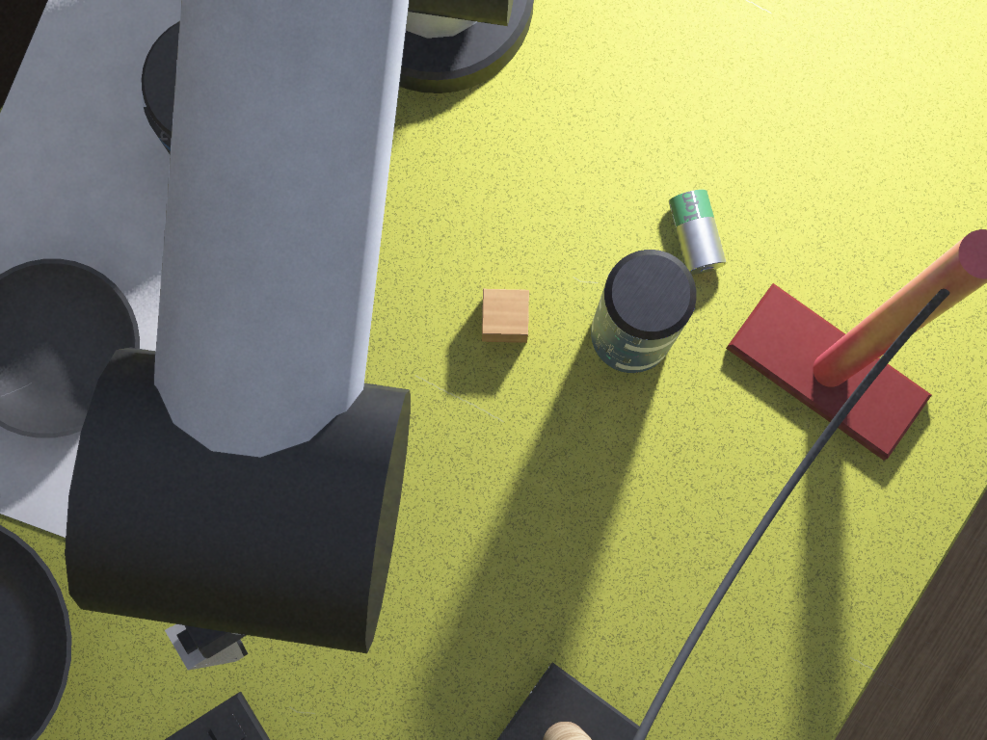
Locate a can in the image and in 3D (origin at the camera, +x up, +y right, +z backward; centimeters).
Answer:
(642, 310), at (3.4, 8.5, -95.3)

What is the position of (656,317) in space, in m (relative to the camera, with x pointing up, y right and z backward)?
(0.030, 0.093, -0.952)

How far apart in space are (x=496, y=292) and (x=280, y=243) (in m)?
0.52

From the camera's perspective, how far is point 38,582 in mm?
1038

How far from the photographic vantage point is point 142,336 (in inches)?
42.66

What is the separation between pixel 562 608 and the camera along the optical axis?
3.476ft

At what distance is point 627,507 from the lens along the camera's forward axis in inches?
42.11

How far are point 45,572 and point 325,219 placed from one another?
544 mm

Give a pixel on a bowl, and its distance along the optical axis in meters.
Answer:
(57, 343), 1.079 meters

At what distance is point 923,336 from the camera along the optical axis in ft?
3.57

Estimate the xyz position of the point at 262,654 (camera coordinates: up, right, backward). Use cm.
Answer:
(-18.0, -14.6, -105.4)

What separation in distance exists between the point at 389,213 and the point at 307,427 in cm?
53.5

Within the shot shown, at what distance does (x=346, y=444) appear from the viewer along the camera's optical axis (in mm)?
580

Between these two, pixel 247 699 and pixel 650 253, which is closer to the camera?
pixel 650 253

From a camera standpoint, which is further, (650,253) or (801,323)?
(801,323)

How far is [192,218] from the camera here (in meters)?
0.56

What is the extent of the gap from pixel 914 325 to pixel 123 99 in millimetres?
566

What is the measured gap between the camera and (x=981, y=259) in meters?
0.74
